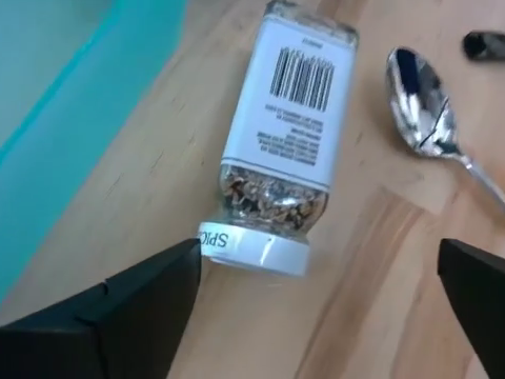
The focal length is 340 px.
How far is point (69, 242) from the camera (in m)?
0.14
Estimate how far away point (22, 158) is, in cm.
13.8
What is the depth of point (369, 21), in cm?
19.5
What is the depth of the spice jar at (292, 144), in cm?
12.3
